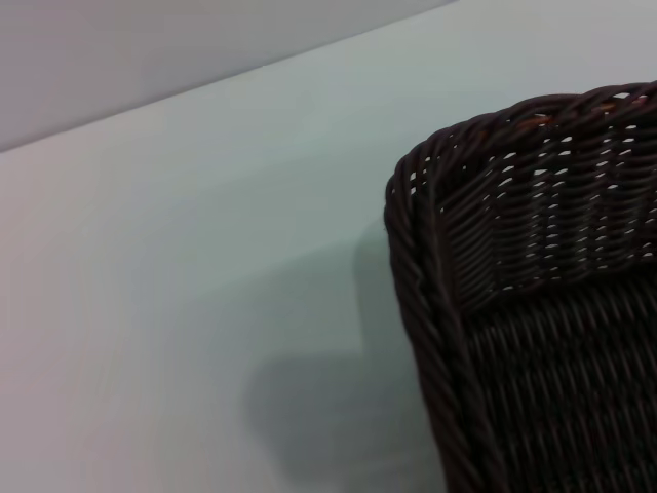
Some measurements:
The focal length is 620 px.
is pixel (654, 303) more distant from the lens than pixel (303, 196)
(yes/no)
No.
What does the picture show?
It shows the corner of a dark woven basket on a pale, smooth surface.
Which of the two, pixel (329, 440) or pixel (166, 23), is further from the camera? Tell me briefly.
Given pixel (329, 440) and pixel (166, 23), the farther one from the lens is pixel (166, 23).
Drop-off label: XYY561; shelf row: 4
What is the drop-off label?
XYY561
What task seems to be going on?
It's unclear, but it may involve putting something into or taking something from the basket.
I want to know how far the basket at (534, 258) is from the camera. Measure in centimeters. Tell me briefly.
The estimated depth of the basket at (534, 258) from the camera is 31.7 centimetres.
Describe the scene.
A dark brown woven basket sits at the right side of the view on a plain, pale surface. The part of its inside that can be seen looks empty, and soft shadows fall on the surface to its left. A straight edge runs diagonally across the upper left.
